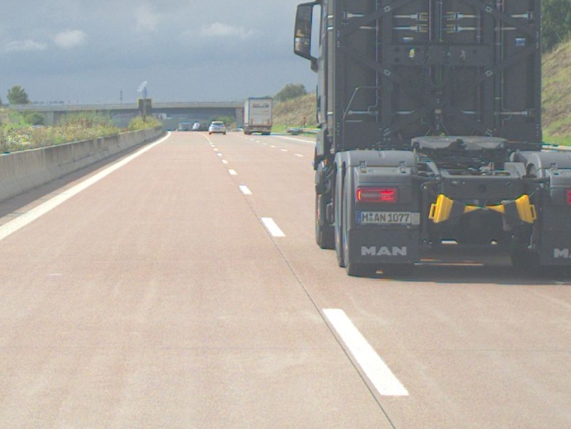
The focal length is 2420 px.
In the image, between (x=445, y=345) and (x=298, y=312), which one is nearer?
(x=445, y=345)

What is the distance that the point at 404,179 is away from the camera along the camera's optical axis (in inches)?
860

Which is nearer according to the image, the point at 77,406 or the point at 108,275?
the point at 77,406

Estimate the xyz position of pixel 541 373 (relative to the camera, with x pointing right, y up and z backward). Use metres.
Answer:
(1.55, -0.96, -14.83)

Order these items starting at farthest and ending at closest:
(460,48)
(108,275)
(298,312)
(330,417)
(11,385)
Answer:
1. (460,48)
2. (108,275)
3. (298,312)
4. (11,385)
5. (330,417)

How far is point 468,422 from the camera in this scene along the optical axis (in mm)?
12372

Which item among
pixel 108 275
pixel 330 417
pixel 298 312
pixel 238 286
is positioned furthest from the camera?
pixel 108 275

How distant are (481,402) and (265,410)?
1285 mm

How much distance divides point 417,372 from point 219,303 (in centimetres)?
544

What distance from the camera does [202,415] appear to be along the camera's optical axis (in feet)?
40.8

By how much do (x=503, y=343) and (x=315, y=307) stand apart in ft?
10.1

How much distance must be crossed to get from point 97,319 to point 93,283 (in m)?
3.79

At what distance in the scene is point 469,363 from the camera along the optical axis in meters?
15.3

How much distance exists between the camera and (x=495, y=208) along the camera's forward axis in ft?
71.9

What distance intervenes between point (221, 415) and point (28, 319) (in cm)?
597

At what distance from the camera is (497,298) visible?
67.9 ft

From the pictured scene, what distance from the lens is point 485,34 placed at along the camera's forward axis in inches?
1017

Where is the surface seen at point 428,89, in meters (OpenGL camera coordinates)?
(1.53, 1.33, -25.86)

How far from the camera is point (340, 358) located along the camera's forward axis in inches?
609

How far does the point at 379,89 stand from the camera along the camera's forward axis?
84.8 feet

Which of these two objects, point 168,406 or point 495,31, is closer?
point 168,406

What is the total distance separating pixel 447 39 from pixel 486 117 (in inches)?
36.2

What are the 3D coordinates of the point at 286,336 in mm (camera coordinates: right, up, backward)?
(5, -851, -17136)
